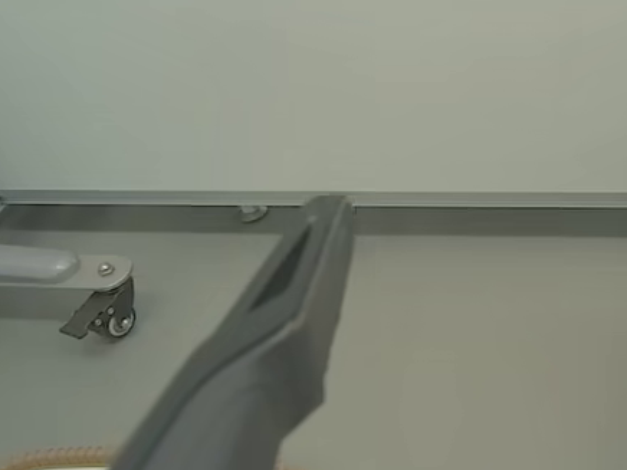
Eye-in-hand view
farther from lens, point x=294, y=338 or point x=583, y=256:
point x=583, y=256
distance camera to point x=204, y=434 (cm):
7.7
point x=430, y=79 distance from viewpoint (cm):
66.3
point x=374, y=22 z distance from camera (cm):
64.0
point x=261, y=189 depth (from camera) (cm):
81.2
